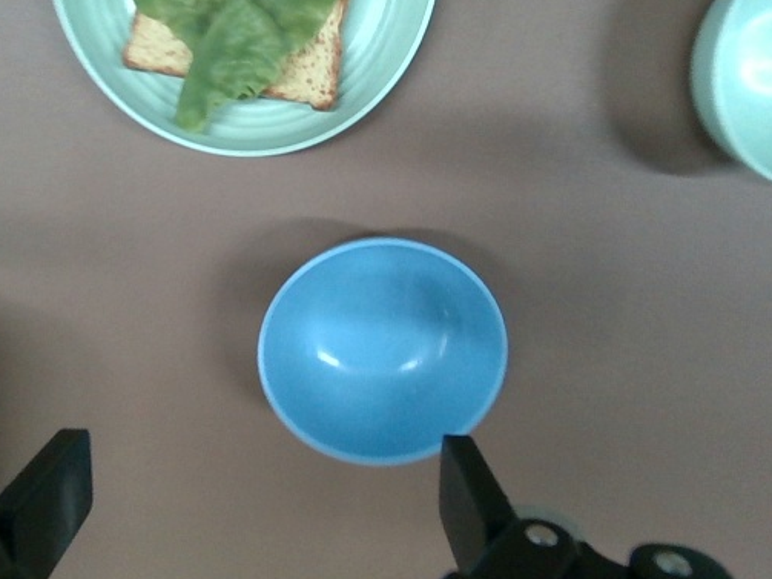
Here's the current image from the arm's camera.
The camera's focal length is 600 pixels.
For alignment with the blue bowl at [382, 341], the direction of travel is right.
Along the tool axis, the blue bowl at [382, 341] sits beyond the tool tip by 8 in.
